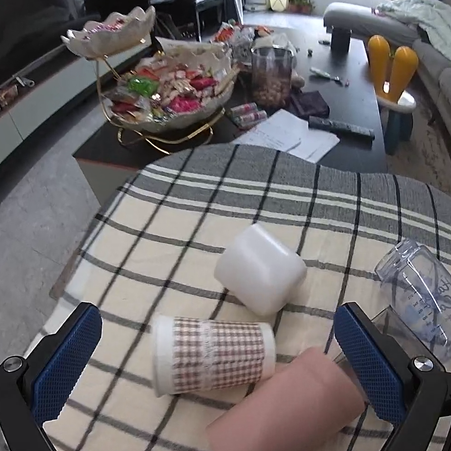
Which edge should a side-to-side scan start from, left or right, if the checked paper cup seen at (196,355) is meant to come ahead of the pink cup seen at (308,401)? left
Is the pink cup seen at (308,401) closer to the image's left edge than to its right edge? no
